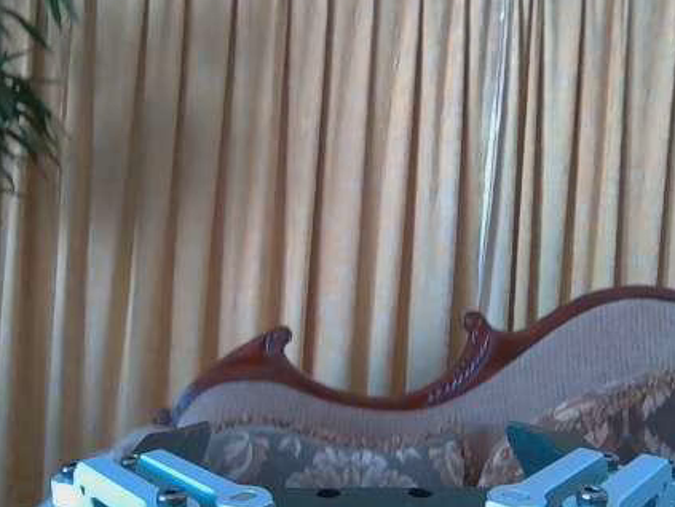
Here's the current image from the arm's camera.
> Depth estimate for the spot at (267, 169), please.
2337 mm or so.
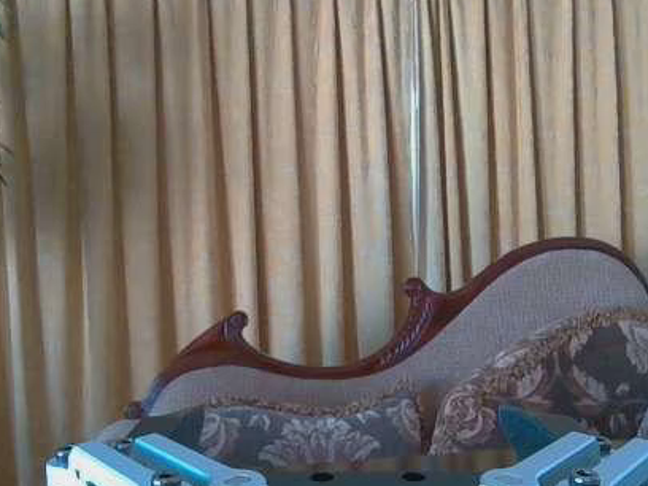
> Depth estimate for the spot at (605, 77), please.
2613 mm or so.
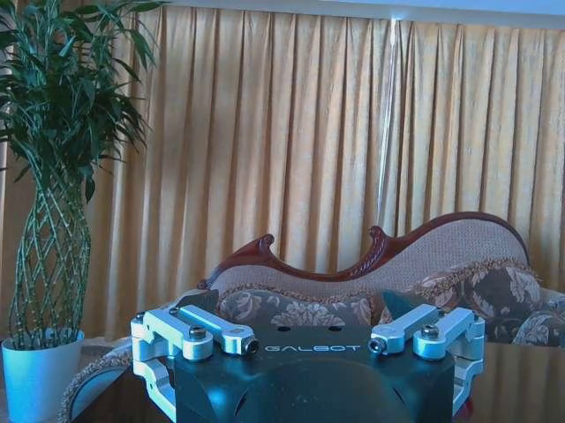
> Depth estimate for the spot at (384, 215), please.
2296 mm or so.
